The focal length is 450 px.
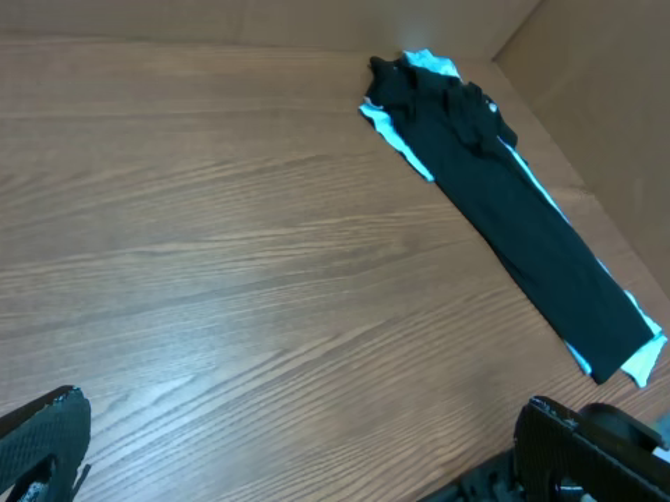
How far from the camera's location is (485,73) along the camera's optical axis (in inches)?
42.60

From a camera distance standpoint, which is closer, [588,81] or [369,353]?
[369,353]

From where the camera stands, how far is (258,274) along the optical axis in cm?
57.0

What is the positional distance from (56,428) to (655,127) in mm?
1070

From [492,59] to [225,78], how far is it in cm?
71.7

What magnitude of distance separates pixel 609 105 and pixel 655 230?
0.872 feet

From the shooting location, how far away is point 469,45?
1048 mm

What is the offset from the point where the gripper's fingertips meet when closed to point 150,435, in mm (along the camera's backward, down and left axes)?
(-336, 148, 174)

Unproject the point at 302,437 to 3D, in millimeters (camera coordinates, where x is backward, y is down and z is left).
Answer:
(-492, 204, 37)

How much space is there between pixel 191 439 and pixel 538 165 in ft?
2.816

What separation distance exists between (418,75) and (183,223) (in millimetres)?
506

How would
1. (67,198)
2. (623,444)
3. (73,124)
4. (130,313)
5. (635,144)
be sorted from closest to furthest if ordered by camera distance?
1. (623,444)
2. (130,313)
3. (67,198)
4. (73,124)
5. (635,144)

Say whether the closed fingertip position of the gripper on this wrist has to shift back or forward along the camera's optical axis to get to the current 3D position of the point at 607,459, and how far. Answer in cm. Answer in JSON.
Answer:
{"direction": "back", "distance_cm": 2.4}

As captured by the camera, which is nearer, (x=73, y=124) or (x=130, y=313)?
(x=130, y=313)

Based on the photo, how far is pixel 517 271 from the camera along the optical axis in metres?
0.766

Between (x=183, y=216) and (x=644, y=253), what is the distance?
899 mm

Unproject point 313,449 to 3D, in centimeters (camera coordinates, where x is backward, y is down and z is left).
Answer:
(-49.0, 21.6, 2.4)

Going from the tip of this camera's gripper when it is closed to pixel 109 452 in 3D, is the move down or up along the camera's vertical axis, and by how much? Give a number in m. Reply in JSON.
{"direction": "down", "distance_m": 0.156}

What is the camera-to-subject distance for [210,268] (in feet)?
1.792

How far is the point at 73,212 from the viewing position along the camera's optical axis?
1.663 ft

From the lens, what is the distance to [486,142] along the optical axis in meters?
0.860

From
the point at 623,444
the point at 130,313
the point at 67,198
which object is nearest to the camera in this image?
the point at 623,444

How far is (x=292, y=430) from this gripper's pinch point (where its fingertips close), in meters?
0.430

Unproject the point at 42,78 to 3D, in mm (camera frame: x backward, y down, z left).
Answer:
(-578, -231, 392)

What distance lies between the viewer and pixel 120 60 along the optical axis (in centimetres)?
65.0

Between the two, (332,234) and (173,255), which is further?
(332,234)

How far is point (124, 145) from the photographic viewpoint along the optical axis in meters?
0.581
